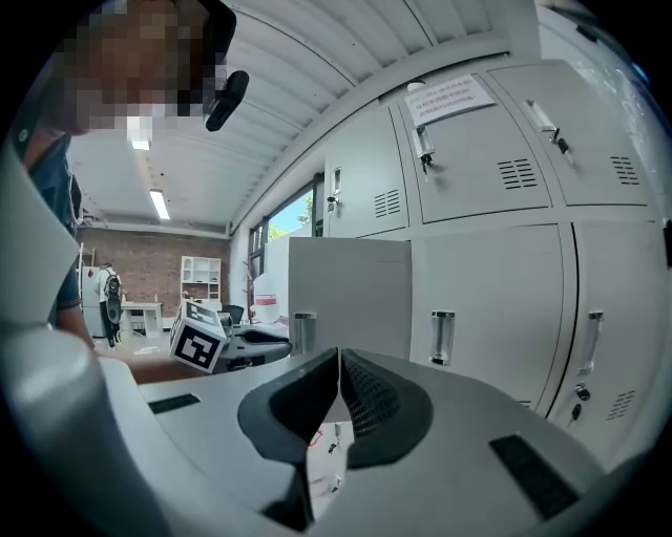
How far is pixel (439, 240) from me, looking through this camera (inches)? Maybe 11.6 inches.
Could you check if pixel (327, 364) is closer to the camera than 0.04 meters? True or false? false
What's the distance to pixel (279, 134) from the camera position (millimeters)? The camera is 1468 millimeters from pixel (279, 134).
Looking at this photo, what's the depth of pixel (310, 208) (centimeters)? About 204.7 centimeters from the camera.
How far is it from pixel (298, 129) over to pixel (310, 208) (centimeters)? Somewhere around 98.5 centimeters.
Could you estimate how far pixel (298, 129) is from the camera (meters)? Somewhere near 1.429 meters.
